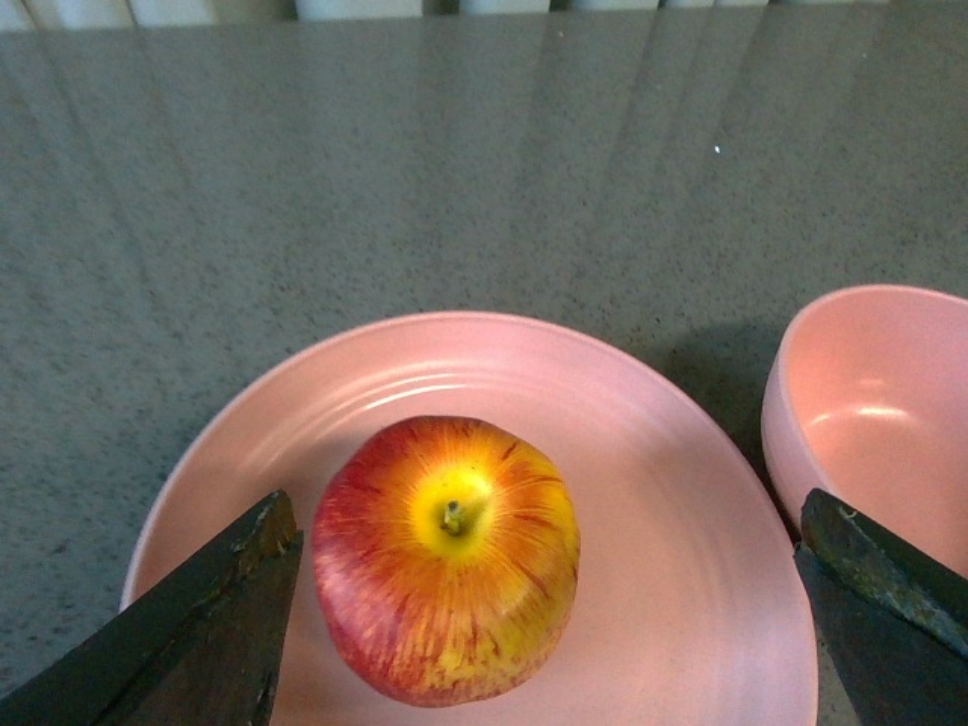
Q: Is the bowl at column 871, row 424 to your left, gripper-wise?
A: no
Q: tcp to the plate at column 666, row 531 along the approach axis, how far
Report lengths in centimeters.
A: around 7.7 centimeters
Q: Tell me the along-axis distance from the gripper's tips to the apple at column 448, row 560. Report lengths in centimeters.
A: around 1.8 centimeters
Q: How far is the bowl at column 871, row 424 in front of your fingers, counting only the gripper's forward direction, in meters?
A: around 0.133 meters
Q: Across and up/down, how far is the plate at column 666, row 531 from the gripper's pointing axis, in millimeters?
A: 55 millimeters right, 84 millimeters down
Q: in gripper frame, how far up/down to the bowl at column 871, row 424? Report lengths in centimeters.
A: 7.8 centimeters down
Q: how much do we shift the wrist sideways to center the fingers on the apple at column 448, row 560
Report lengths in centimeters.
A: 1.7 centimeters left
